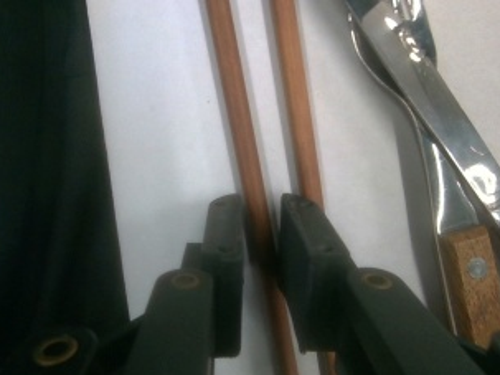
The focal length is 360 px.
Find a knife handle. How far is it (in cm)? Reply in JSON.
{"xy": [477, 309], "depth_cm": 9.9}
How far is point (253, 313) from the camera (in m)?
0.110
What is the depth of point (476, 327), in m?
0.100
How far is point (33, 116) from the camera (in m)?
0.129
